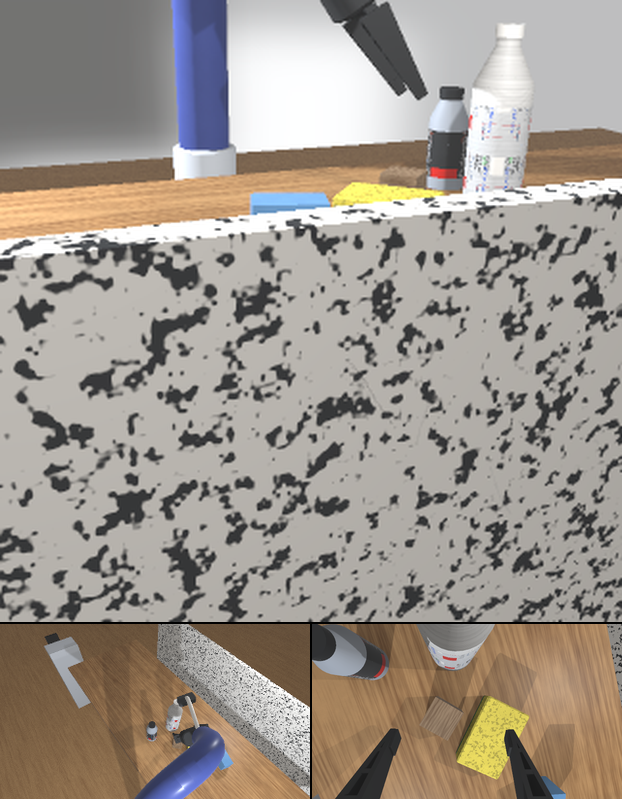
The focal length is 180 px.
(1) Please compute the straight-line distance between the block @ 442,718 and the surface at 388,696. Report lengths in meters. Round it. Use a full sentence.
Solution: The 3D distance between the block @ 442,718 and the surface at 388,696 comes to 0.10 m.
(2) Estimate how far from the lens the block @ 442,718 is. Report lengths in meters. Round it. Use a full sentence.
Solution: The range from the camera to the block @ 442,718 is 0.24 m.
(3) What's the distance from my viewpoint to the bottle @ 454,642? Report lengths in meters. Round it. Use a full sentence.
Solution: The scene depth at the bottle @ 454,642 is 0.13 m.
